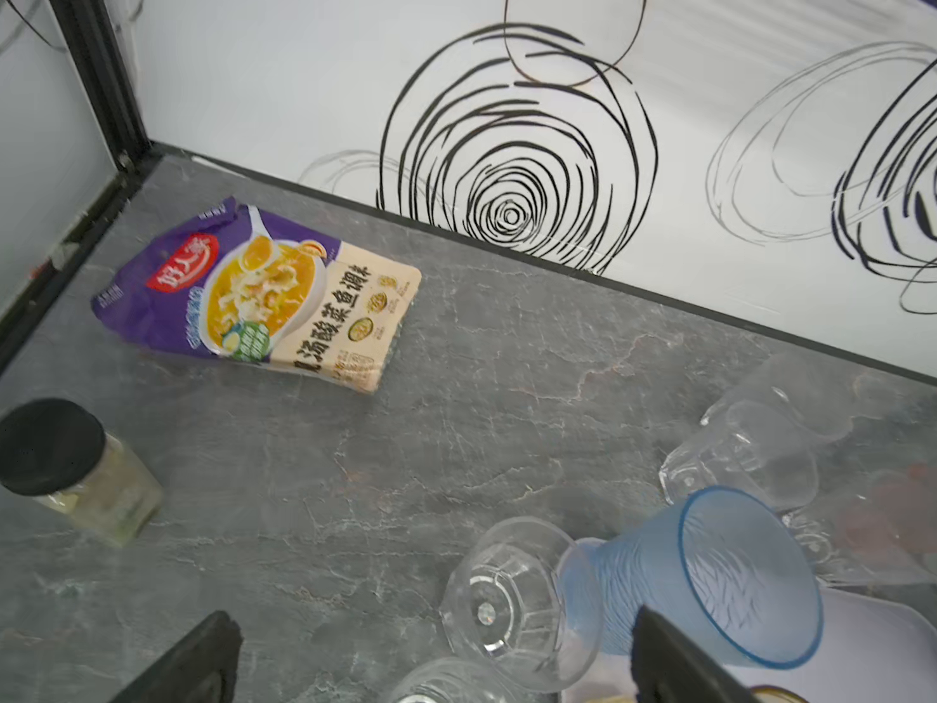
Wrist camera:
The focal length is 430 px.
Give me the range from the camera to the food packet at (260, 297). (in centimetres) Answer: 36.8
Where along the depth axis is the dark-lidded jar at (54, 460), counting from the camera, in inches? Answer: 7.8
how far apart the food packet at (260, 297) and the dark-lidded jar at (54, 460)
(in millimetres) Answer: 201
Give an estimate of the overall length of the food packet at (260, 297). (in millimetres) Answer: 238
